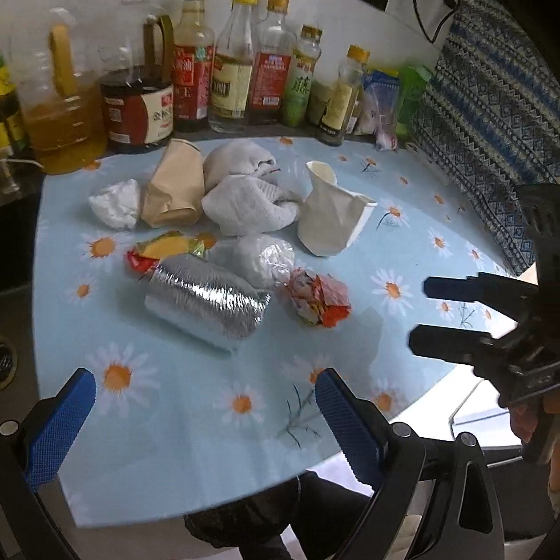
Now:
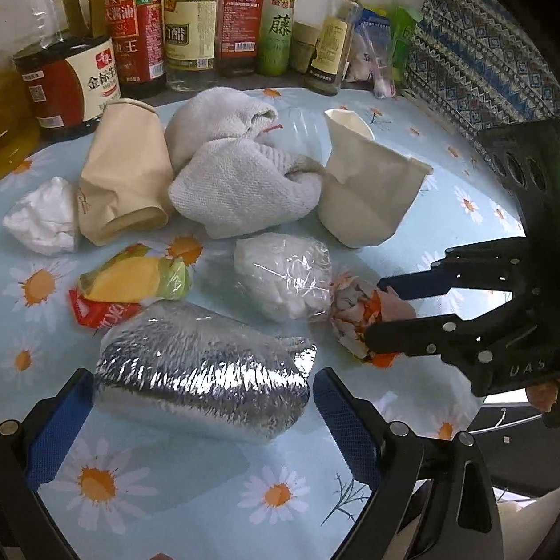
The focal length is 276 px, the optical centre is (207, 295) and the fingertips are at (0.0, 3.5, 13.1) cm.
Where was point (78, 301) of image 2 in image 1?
[132, 258]
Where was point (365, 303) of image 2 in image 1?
[311, 284]
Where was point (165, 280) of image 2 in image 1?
[191, 251]
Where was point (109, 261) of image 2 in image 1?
[156, 237]
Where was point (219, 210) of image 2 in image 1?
[229, 215]
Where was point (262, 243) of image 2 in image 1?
[251, 237]
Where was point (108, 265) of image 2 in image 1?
[155, 239]
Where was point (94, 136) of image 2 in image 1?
[161, 159]
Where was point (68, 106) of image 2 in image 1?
[135, 130]
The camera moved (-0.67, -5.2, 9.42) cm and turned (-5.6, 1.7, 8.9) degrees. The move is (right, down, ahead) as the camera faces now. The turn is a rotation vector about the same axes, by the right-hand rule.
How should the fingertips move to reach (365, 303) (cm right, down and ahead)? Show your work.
In image 1: (311, 284)
Lens distortion: too large to triangulate
Depth ≈ 13.2 cm
Right of the camera ≈ 8.6 cm
Down from the camera ≈ 0.4 cm
From the fingertips = (right, down, depth) - fingertips = (8.6, 0.4, 13.2) - (0.0, 3.5, 13.1) = (8.6, -3.1, 0.1) cm
Between the fingers? no
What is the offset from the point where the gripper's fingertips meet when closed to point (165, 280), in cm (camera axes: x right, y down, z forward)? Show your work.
In image 1: (191, 251)
Lens distortion: small
Without the rotation = (191, 251) rotated by (5.6, -1.7, -8.9) degrees = (173, 227)
Shift in y = 227 - 280 = -53 px
Pixels from centre = 227 - 295 = -68 px
Depth = (focal length · move down - pixels from centre · move ahead) / shift = (276 · (-5.2) - (-68) · 9.42) / (-53) = (-1435.2 - (-640.56)) / (-53) = -794.64 / (-53) = 15.0 cm
Right of the camera = (x - centre x) · depth / focal length = (165 - 207) · 15.0 / 276 = -2.3 cm
Down from the camera = (y - centre y) · depth / focal length = (280 - 295) · 15.0 / 276 = -0.8 cm
From the fingertips = (right, down, depth) - fingertips = (-2.3, -0.8, 15.0) - (0.0, 3.5, 13.1) = (-2.3, -4.3, 1.9) cm
Between the fingers? no
